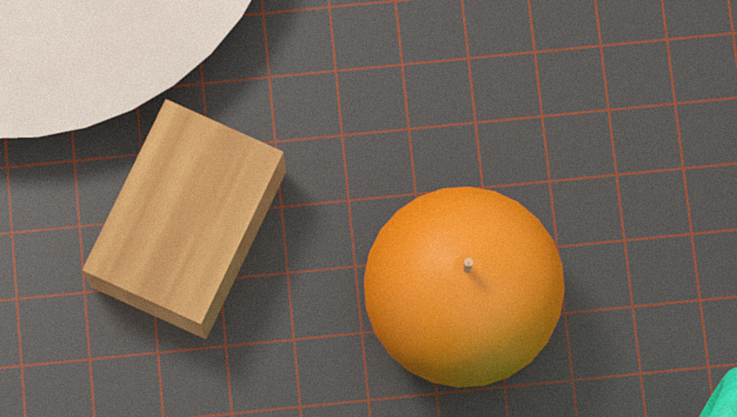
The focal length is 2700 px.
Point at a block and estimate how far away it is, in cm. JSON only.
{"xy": [185, 219], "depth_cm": 81.6}
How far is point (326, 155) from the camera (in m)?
0.848
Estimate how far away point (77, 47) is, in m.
0.847
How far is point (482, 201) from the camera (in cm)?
79.7
